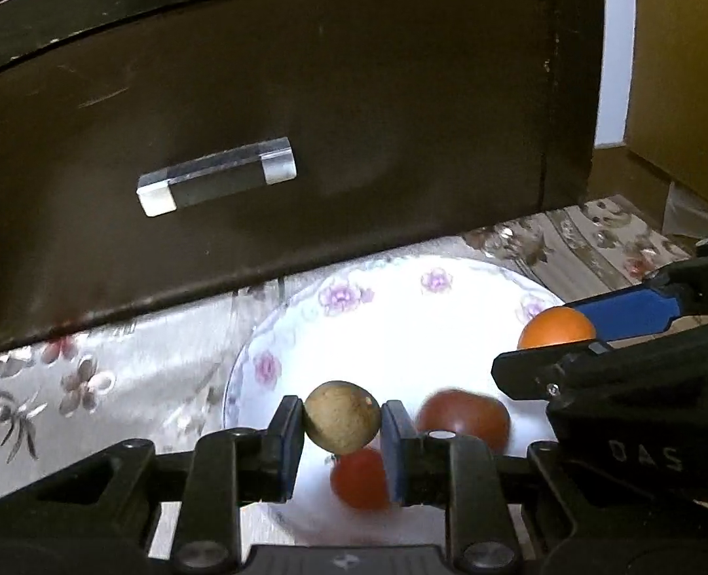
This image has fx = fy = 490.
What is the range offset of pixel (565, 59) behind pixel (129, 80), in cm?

5.6 cm

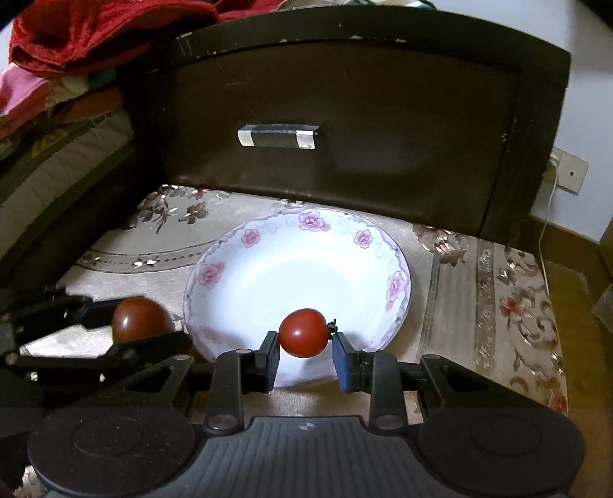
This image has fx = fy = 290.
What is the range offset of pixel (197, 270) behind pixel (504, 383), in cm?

7.1 cm

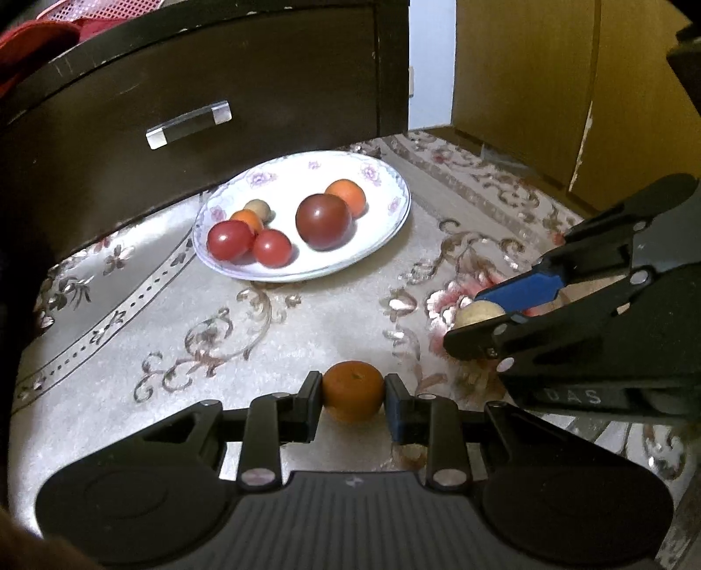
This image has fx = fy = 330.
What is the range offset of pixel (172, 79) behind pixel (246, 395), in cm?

4.5 cm

